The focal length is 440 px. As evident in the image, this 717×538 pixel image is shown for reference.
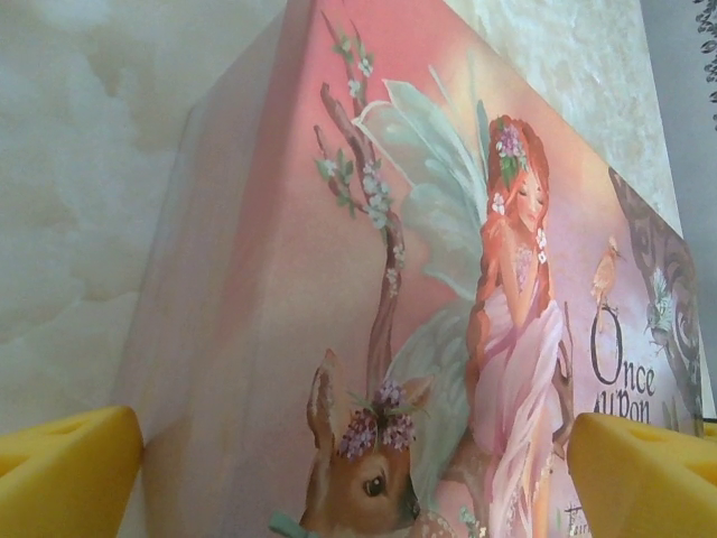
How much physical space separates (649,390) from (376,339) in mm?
146

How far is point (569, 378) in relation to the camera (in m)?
0.132

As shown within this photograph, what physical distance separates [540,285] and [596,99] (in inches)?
13.87

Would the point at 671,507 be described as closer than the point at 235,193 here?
Yes

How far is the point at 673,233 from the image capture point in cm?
20.9

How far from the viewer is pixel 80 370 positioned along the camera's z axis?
12.4 cm

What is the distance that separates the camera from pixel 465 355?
10.0 centimetres

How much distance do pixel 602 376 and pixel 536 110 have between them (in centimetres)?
9.0

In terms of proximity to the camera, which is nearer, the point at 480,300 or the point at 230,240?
the point at 230,240

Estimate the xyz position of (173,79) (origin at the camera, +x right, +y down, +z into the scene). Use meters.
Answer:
(-0.061, -0.066, 0.150)

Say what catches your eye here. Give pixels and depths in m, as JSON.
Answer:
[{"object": "tin", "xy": [369, 279], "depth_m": 0.084}]

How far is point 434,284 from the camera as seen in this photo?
9.5cm

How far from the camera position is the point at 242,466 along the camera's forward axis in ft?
0.211

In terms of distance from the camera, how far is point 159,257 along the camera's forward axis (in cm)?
12.9

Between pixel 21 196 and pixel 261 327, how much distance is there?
0.097m

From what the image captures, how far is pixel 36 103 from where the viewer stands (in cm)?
12.4

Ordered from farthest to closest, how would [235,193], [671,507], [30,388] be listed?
[30,388], [235,193], [671,507]

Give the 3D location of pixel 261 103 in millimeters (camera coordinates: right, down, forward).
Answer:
(-18, -35, 91)
